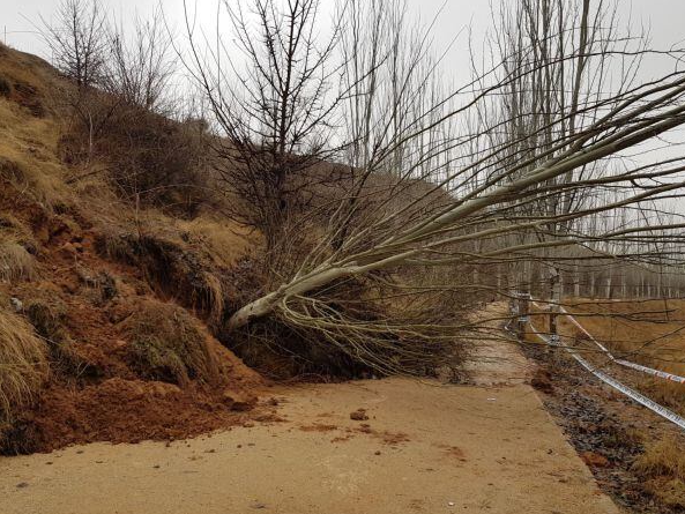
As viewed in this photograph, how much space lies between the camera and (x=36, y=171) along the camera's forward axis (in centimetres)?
548

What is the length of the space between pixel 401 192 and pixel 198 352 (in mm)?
2357

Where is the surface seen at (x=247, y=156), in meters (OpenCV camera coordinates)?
(-1.38, -1.45, 7.32)

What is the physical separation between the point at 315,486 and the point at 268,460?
46 centimetres

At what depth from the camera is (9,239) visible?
4.32 metres

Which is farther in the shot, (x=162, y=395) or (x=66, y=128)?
(x=66, y=128)

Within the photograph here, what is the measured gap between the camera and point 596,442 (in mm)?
4453

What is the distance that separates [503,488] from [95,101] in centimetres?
916

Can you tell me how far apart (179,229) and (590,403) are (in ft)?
18.3

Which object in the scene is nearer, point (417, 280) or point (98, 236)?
point (98, 236)

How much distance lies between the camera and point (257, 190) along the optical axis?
24.0 ft

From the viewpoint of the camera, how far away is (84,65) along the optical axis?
11.4m

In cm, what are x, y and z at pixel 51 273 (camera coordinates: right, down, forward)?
(-262, 15, 440)

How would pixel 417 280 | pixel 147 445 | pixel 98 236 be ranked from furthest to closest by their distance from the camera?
pixel 417 280 → pixel 98 236 → pixel 147 445

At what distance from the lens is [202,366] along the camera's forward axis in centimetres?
422

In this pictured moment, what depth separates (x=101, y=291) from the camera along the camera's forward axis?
4.40 metres

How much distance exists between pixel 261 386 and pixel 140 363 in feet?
4.51

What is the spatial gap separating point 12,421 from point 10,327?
0.68m

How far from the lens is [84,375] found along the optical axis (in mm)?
3502

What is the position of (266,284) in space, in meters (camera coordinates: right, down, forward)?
(-0.90, 0.33, 5.89)

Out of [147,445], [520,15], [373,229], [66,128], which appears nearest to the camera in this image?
[147,445]

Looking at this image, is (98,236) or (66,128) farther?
(66,128)

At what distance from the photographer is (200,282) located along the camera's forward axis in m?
5.60
